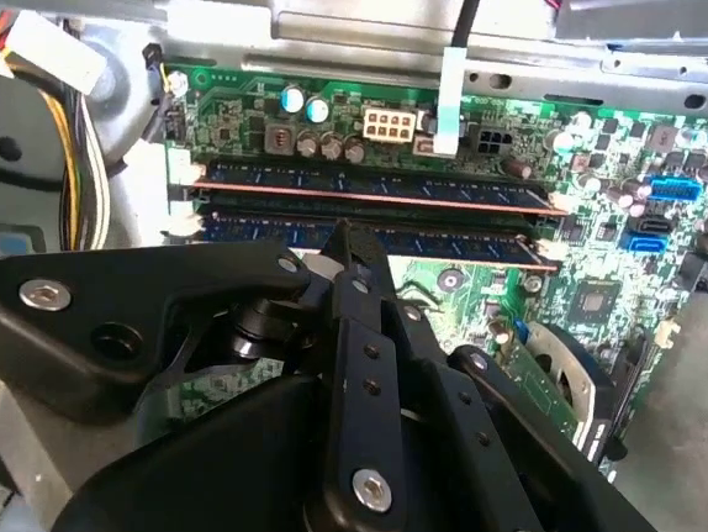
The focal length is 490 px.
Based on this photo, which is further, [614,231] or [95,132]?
[614,231]

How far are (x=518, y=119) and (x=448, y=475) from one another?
6.21 inches

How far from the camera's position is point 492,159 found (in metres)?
0.201

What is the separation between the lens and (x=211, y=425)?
0.069 meters

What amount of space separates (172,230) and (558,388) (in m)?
0.163

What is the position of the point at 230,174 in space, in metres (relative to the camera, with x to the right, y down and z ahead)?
(-0.045, -0.033, 0.176)

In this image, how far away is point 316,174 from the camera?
0.594 feet

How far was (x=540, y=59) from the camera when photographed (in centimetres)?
20.1

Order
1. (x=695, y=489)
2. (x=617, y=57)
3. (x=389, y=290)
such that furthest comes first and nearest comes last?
(x=695, y=489), (x=617, y=57), (x=389, y=290)

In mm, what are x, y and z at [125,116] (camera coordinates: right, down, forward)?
(-92, -60, 192)

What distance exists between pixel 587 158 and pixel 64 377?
0.202m

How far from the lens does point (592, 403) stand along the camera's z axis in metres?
0.174

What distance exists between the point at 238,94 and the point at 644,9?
13.4 cm

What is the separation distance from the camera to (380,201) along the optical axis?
0.194 m

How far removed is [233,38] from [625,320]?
219 millimetres

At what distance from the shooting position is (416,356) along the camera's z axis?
0.104 metres

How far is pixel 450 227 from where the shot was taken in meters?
0.200

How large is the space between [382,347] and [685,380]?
220mm

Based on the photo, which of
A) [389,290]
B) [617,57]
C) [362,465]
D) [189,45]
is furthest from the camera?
[617,57]

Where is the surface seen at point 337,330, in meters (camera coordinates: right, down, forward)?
(-0.003, 0.012, 0.095)

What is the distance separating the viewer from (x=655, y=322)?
24.4cm

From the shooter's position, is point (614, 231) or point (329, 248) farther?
point (614, 231)

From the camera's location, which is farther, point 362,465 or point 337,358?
point 337,358
